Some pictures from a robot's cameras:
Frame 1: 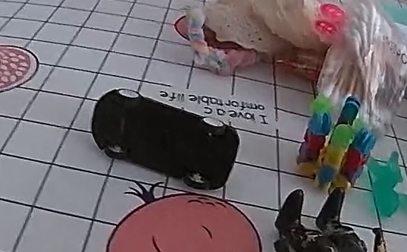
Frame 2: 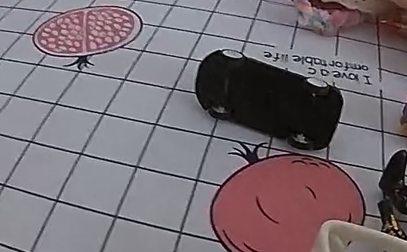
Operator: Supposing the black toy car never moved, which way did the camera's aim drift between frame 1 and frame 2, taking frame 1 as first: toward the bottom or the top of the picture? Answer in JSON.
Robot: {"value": "the bottom"}
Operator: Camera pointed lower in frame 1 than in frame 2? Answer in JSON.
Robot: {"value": "no"}
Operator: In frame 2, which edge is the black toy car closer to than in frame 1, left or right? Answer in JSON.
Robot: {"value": "right"}
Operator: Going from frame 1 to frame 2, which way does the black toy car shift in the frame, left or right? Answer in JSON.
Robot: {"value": "right"}
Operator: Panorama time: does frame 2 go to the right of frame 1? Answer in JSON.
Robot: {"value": "no"}
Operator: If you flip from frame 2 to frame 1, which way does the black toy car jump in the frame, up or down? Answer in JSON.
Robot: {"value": "down"}
